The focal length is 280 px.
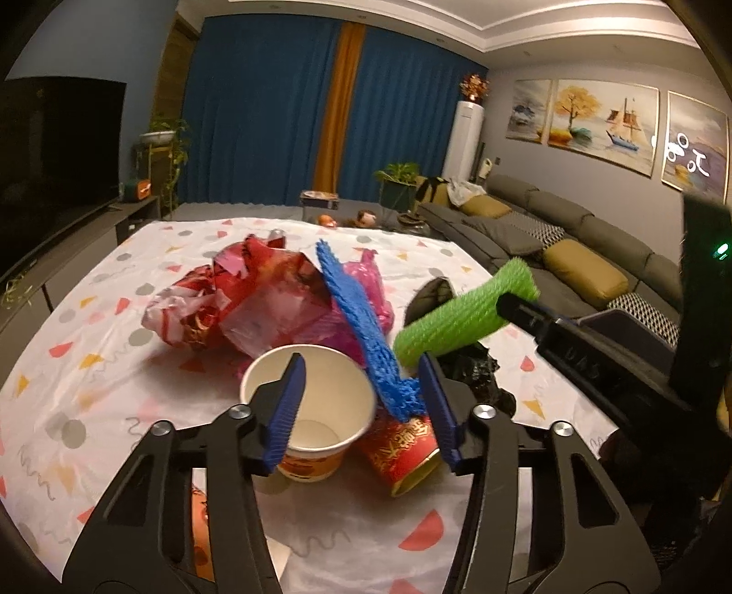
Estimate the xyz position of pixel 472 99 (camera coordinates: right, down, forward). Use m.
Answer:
(1.341, -2.351, 2.625)

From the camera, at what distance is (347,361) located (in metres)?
0.163

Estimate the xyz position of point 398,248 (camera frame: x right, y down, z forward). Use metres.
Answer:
(0.075, -0.089, 0.581)

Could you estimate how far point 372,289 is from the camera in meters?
0.298

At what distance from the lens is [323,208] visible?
5.749ft

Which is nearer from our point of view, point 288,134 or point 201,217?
point 201,217

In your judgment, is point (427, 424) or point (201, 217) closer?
point (427, 424)

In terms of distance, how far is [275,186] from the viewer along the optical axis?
115.71 inches

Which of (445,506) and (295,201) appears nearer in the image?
(445,506)

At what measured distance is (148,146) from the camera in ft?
4.641

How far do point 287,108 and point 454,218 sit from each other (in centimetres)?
215.4

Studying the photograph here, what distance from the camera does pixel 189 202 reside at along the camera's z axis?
2748mm

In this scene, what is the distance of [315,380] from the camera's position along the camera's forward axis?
0.551ft

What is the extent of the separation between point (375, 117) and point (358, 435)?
3.396 m

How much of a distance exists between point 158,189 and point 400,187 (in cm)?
187.2

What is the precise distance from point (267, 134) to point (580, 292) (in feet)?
10.643

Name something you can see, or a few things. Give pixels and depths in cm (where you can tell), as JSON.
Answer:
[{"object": "white paper cup", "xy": [311, 402], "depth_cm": 17.2}, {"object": "blue foam net", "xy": [362, 338]}, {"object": "pink plastic bag", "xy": [371, 283], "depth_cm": 30.1}, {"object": "red paper cup", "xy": [403, 453], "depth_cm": 14.3}, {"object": "crumpled red wrapper", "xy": [238, 297], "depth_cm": 20.3}, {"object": "desk", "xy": [69, 320]}]

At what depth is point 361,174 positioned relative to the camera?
3.116 metres
